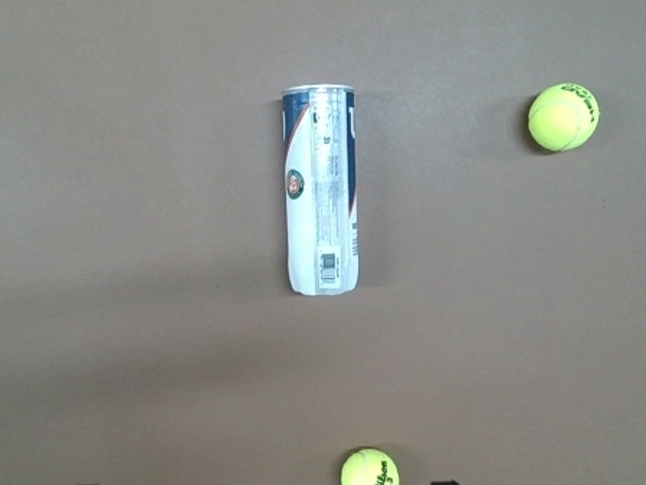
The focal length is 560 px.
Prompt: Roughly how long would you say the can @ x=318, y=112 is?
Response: I'd guess 208 mm.

